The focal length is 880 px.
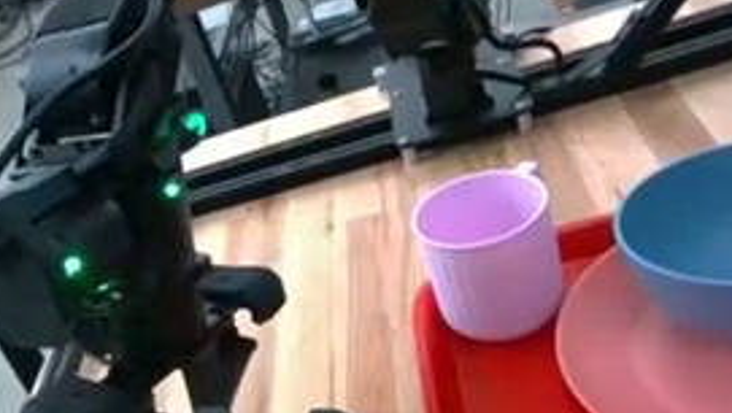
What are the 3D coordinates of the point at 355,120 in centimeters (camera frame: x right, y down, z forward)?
(-1.6, -9.0, 95.3)

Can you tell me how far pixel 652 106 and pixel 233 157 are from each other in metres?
0.416

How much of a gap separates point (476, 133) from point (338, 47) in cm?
183.2

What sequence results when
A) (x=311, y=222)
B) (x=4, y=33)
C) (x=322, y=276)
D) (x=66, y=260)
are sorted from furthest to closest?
1. (x=4, y=33)
2. (x=311, y=222)
3. (x=322, y=276)
4. (x=66, y=260)

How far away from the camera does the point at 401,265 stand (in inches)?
29.11

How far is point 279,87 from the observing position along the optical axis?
2561 mm

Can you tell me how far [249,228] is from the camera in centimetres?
87.0

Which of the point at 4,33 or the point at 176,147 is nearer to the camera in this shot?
the point at 176,147

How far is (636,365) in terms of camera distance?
56.2cm

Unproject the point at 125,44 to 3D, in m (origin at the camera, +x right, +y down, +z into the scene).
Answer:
(-0.117, -0.079, 0.420)

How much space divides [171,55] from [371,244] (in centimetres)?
36.6

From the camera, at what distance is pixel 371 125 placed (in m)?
0.938

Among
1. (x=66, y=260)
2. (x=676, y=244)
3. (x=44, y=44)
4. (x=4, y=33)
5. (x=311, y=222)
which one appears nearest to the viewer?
(x=66, y=260)

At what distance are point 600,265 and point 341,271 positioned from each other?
219 millimetres

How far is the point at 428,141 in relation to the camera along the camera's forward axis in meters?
0.873

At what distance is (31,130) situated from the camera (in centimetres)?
43.1

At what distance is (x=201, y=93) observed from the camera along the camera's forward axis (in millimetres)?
2072

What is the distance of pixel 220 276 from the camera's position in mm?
552

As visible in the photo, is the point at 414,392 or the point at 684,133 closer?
the point at 414,392

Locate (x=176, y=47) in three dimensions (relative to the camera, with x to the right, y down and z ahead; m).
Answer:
(-0.098, -0.082, 0.453)

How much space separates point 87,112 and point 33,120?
3.2 cm

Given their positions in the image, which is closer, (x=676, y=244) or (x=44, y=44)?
(x=44, y=44)

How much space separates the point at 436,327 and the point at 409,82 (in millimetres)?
393
